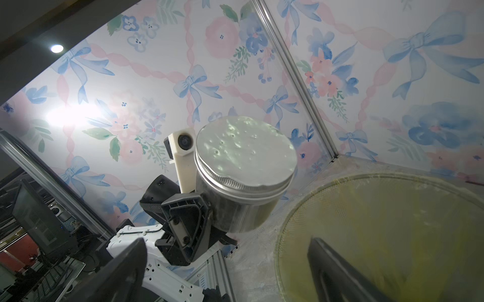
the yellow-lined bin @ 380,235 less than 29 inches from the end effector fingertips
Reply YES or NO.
YES
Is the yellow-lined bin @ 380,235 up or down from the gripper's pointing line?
down
